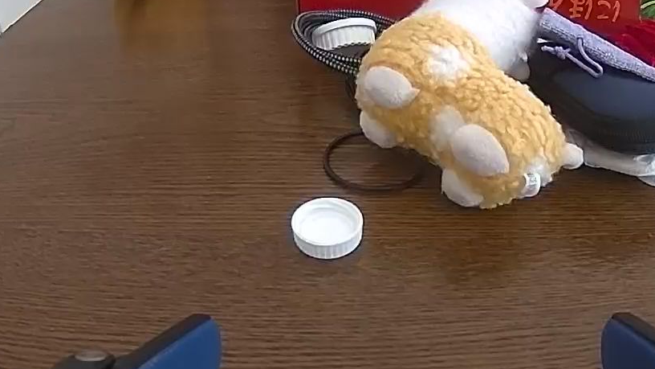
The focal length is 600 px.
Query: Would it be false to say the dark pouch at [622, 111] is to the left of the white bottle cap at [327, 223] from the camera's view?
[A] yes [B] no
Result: [A] yes
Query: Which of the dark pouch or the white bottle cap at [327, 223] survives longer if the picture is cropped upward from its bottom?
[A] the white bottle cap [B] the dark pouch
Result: [B] the dark pouch
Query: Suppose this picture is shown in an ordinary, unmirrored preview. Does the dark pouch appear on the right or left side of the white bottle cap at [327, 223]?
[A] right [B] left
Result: [A] right
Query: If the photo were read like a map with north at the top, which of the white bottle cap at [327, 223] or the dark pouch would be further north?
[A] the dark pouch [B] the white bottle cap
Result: [A] the dark pouch
